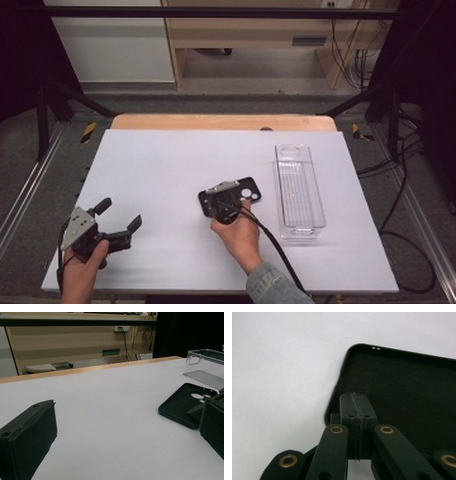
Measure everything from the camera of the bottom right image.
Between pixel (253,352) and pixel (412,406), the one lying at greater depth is pixel (253,352).
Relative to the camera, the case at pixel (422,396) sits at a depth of 10.4cm.
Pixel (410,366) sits 11.6cm from the camera.
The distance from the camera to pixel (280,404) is 12.2cm.
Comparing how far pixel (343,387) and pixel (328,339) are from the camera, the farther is pixel (328,339).
